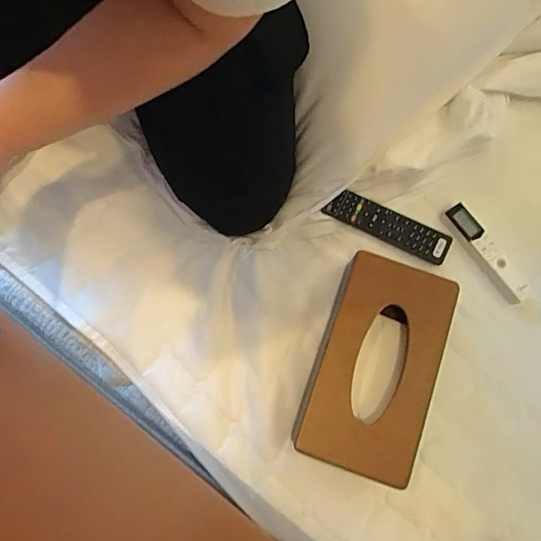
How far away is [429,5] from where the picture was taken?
53.2cm

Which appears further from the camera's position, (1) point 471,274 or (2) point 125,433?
(1) point 471,274

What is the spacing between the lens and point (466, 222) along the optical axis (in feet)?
2.015

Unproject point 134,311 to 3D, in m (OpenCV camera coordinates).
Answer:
(-0.177, 0.053, 0.587)

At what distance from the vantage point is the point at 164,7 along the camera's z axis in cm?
32.9

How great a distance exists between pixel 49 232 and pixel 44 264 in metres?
0.045

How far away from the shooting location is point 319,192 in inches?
24.15

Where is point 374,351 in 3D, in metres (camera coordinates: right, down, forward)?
(0.132, 0.103, 0.570)

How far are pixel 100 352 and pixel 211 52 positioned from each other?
0.395 m

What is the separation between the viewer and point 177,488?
51.7 centimetres

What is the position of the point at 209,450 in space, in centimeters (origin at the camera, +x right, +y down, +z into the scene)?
(-7.5, 22.3, 55.7)

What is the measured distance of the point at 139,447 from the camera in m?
0.529

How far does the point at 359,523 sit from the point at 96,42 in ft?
1.888

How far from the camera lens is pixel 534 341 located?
587mm

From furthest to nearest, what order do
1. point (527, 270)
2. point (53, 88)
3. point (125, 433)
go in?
1. point (527, 270)
2. point (125, 433)
3. point (53, 88)

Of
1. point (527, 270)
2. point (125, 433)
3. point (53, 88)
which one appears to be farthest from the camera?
point (527, 270)

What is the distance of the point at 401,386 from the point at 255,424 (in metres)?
0.187

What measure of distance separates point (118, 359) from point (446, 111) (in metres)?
0.544

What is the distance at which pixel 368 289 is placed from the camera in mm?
544

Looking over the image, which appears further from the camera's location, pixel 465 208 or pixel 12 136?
pixel 465 208

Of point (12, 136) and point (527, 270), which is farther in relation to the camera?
point (527, 270)

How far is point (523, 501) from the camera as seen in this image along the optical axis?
21.74 inches

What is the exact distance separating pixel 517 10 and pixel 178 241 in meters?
0.523
